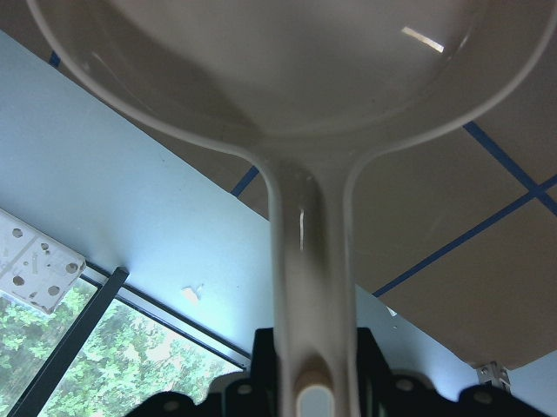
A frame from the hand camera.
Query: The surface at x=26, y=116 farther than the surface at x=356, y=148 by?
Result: 123.7 cm
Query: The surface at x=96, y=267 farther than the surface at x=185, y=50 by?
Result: 160.1 cm
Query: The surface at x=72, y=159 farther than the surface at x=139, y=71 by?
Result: 126.8 cm
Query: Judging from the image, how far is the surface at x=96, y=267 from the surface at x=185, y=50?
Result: 181.1 cm
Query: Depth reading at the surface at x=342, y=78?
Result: 21.9 cm
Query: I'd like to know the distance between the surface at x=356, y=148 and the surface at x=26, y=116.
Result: 156.8 cm
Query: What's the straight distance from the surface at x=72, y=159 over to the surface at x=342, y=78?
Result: 148.0 cm
